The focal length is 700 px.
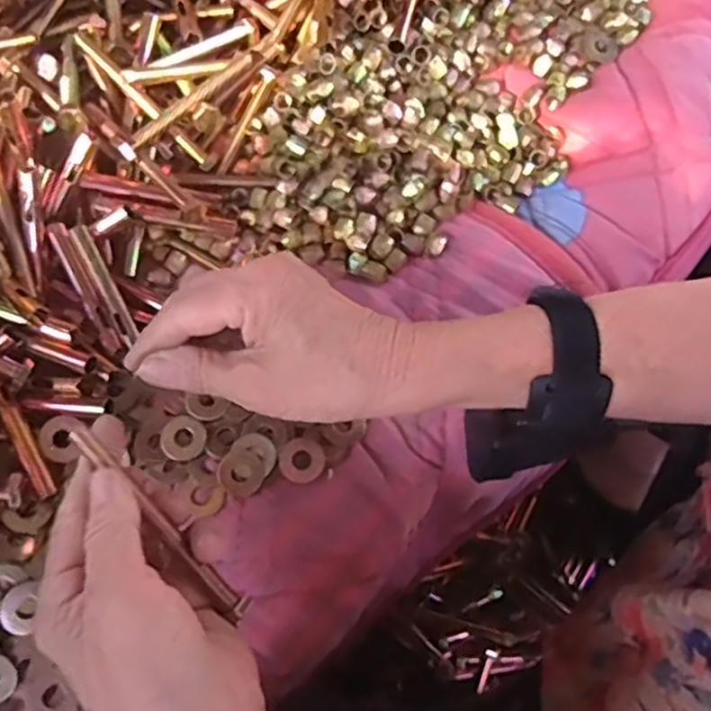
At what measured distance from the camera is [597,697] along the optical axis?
1.197ft

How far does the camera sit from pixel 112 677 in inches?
9.26

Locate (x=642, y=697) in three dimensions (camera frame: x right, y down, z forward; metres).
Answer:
(0.138, 0.164, 0.335)

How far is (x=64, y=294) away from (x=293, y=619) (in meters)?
0.230

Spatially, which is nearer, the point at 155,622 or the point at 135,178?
the point at 155,622

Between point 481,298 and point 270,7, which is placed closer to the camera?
point 481,298

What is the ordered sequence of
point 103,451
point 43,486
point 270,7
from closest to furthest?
point 103,451
point 43,486
point 270,7

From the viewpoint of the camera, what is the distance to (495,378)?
0.304 m

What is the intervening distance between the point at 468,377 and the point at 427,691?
0.558 meters

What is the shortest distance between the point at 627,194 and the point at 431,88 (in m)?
0.145

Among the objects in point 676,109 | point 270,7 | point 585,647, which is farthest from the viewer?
point 270,7

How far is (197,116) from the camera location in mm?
428

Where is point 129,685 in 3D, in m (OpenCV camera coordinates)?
(-0.076, 0.110, 0.233)

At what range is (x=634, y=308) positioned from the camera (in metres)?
0.310

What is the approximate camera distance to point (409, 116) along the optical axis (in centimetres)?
43.7

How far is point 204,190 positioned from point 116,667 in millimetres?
288

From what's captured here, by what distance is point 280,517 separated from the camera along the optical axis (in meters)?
0.367

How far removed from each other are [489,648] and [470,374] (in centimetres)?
51.5

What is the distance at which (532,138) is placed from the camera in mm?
457

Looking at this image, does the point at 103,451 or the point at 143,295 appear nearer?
the point at 103,451

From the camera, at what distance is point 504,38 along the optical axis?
0.479m

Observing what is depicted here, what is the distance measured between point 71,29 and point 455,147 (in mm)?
260

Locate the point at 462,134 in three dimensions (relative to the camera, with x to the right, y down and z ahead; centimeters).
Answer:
(6.8, -14.1, 44.4)
